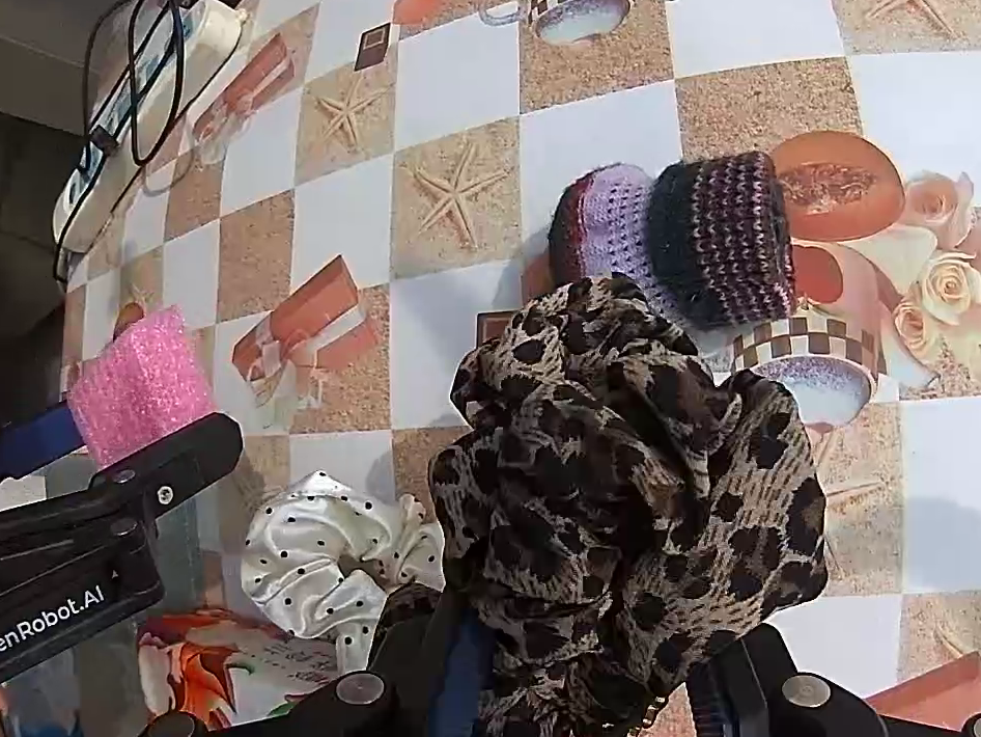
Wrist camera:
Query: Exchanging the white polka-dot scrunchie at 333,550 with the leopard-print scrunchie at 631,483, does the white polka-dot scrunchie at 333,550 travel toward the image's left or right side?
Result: right
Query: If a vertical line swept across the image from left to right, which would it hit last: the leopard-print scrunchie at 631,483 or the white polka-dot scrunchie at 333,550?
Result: the leopard-print scrunchie
